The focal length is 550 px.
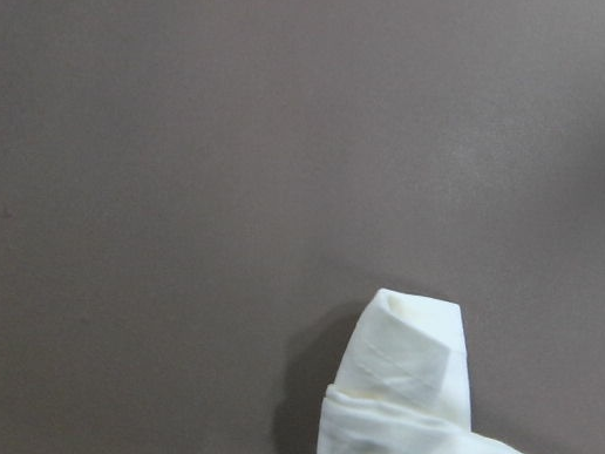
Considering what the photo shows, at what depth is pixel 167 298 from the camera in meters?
0.18

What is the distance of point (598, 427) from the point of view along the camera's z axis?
198 millimetres

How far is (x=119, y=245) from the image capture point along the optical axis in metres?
0.18

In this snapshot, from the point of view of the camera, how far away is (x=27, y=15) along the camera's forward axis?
0.19 meters

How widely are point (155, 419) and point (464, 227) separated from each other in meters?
0.13

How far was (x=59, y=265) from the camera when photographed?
0.17 m

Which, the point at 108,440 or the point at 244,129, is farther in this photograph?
the point at 244,129

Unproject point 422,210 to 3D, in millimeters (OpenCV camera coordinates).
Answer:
(46, -6, 207)

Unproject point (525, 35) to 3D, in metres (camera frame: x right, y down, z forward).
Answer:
(0.103, -0.088, 0.246)

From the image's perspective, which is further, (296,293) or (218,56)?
(218,56)

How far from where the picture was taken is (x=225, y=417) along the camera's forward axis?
0.17m

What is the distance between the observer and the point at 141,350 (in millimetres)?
170

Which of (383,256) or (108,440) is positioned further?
(383,256)

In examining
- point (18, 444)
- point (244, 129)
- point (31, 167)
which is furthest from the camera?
point (244, 129)

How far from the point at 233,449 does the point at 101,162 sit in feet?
0.33

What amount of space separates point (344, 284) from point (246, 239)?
0.04m

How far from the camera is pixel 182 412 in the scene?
168 mm

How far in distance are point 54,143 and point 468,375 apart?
16.2 centimetres

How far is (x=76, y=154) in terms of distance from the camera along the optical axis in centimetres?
18.4

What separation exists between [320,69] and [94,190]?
0.316 ft

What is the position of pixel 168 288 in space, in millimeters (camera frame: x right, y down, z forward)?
(-43, 20, 178)

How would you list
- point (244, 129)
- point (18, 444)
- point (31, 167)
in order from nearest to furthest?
point (18, 444), point (31, 167), point (244, 129)

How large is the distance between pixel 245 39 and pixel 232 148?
0.05 metres
